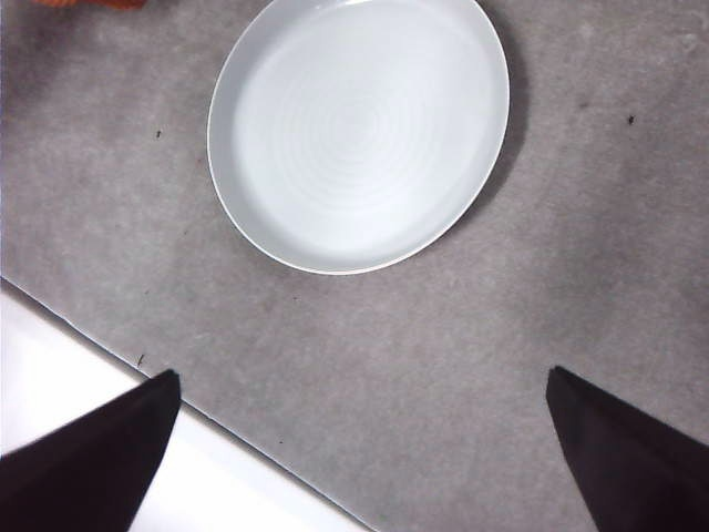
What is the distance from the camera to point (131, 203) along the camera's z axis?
35.9cm

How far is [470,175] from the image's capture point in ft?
0.886

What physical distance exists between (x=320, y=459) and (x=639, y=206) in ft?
0.717

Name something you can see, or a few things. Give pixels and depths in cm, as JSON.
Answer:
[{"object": "grey plate", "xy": [361, 126], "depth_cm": 30.1}]

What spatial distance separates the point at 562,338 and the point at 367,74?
188 mm

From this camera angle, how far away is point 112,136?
373 mm

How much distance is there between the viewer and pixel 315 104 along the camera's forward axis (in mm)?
313

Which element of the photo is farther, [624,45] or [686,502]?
[624,45]

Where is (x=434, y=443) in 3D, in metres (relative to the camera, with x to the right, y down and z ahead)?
(0.038, 0.096, 0.269)

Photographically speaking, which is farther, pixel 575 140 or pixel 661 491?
pixel 575 140

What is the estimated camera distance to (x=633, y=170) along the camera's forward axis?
25.2 centimetres

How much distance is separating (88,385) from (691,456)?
0.372 metres

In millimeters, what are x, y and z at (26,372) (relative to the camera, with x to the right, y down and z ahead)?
(-252, 81, 374)

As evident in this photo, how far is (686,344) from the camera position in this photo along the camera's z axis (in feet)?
0.774

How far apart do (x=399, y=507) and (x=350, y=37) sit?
0.276 m

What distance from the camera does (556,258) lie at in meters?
0.259

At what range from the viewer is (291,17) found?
1.037 ft

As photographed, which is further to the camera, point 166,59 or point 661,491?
point 166,59
